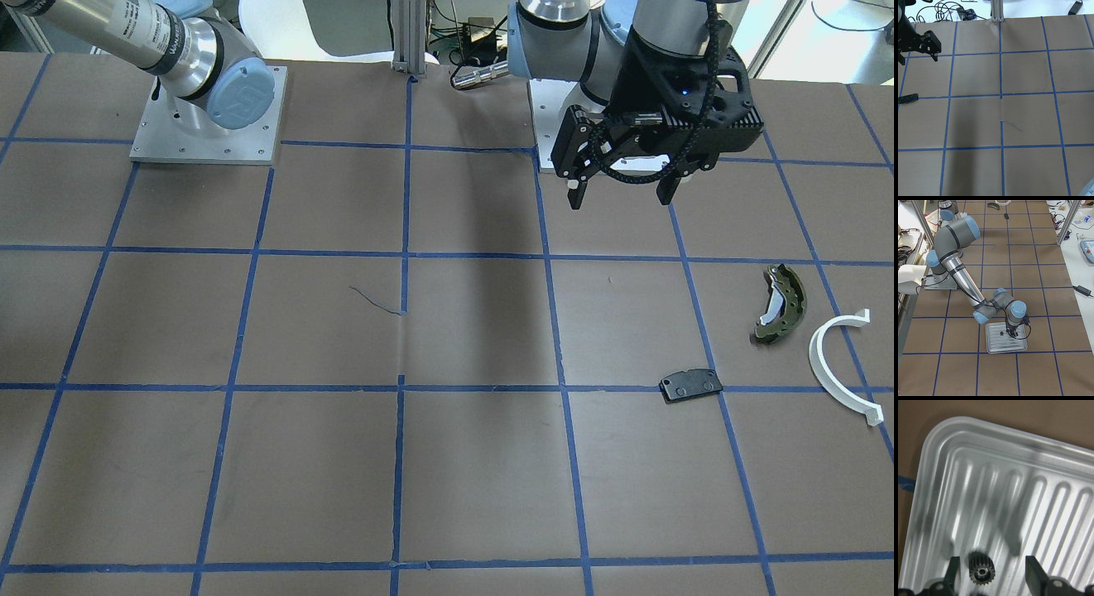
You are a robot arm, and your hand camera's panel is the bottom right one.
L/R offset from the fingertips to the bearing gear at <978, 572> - left: 12 mm
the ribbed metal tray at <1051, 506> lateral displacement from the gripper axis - right: 48 mm
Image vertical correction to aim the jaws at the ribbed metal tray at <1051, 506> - up
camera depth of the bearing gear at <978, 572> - 156 mm
